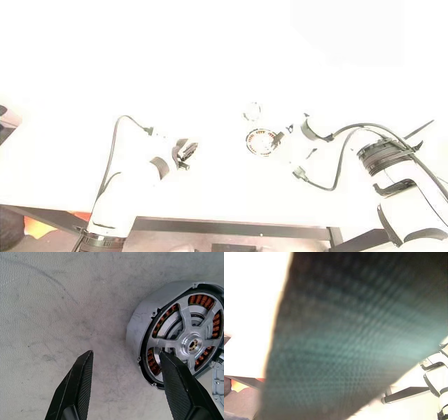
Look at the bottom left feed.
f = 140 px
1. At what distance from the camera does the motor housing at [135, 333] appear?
0.11 m
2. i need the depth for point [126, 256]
0.11 m
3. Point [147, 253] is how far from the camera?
0.11 m
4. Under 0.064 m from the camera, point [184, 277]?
no
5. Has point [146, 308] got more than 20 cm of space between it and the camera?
no
